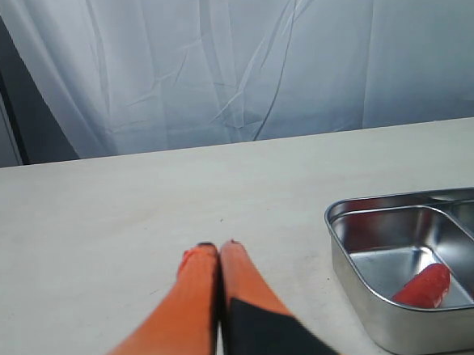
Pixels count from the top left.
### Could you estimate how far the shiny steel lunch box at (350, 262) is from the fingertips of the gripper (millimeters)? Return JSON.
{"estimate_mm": 252}

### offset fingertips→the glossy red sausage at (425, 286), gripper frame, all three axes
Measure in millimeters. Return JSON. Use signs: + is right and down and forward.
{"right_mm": 181, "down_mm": 147, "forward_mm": 189}

